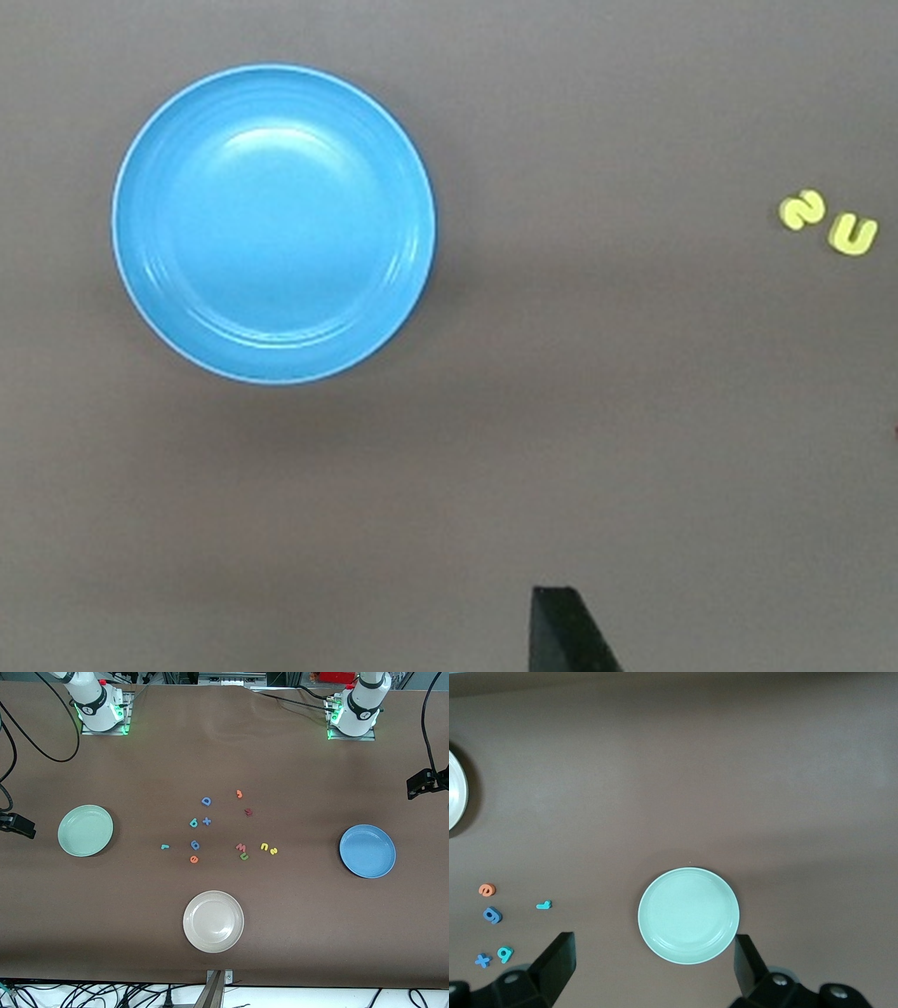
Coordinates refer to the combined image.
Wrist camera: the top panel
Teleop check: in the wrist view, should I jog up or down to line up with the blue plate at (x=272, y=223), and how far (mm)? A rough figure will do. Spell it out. up fifty-one millimetres
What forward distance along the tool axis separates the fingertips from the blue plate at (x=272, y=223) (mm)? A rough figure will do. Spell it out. four hundred fourteen millimetres
